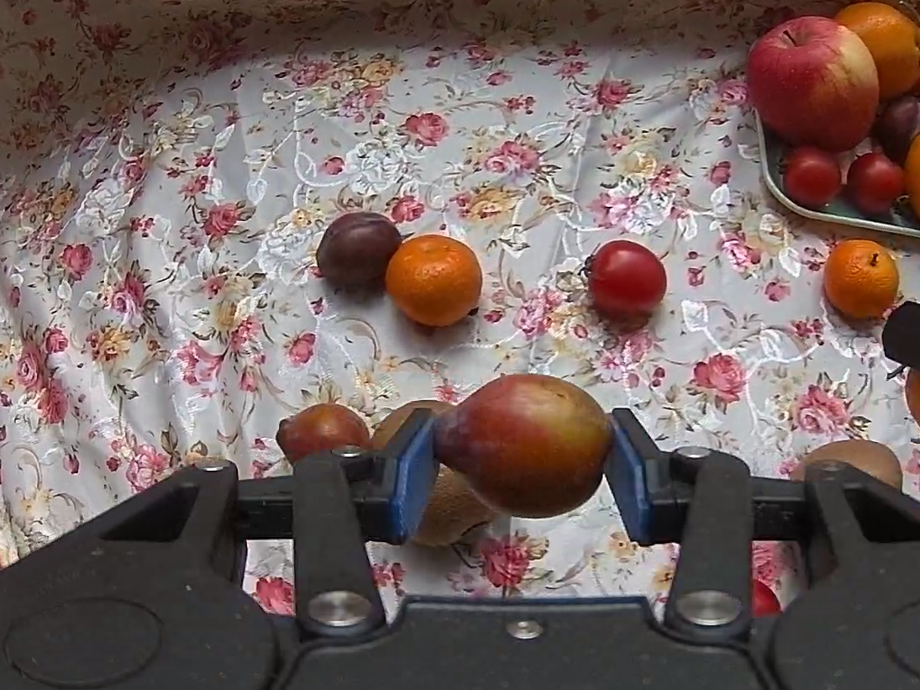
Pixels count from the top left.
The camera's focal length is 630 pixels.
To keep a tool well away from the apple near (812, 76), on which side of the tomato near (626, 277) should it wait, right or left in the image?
left
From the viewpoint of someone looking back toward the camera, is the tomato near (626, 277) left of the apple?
no
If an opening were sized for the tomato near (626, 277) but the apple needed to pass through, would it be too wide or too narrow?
too narrow
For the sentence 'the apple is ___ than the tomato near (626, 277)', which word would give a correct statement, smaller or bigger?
bigger
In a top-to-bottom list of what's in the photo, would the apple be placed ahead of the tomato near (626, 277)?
yes
